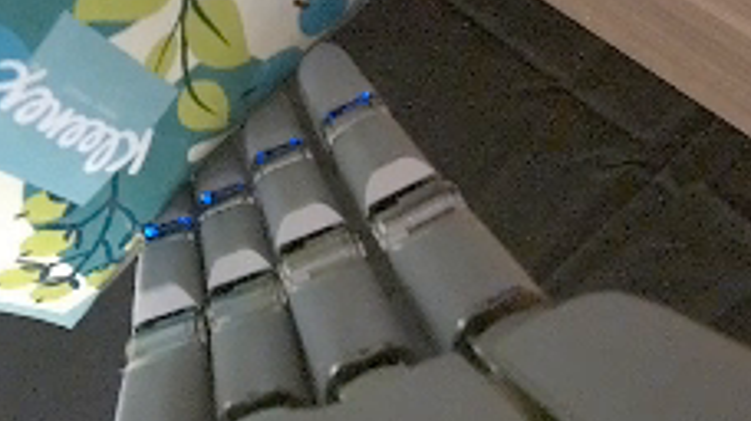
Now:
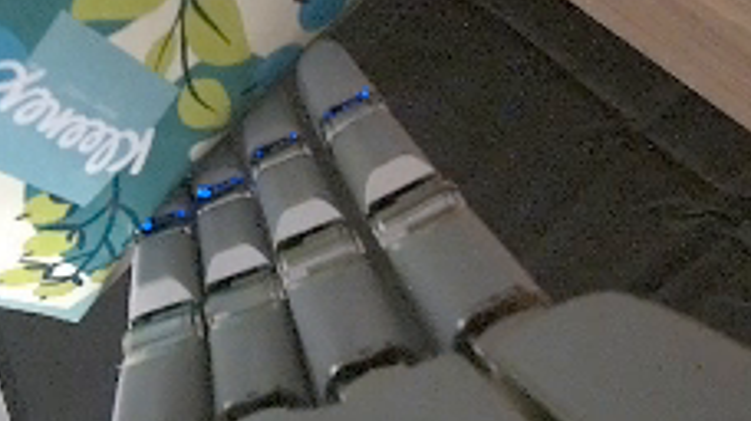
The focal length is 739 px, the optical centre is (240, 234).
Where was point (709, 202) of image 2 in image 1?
[631, 151]
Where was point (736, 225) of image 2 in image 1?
[656, 171]
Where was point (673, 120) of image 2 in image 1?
[594, 75]
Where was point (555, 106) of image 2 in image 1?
[485, 69]
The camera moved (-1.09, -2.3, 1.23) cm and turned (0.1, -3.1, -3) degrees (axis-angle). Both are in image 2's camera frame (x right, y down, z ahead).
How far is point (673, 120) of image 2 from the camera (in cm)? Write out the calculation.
Same point in image 1: (594, 75)
Lens distortion: small, but non-square pixels can throw off triangulation
Depth: about 63.5 cm
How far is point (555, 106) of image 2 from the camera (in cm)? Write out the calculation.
Same point in image 1: (485, 69)
Lens distortion: small, but non-square pixels can throw off triangulation
Depth: about 69.9 cm
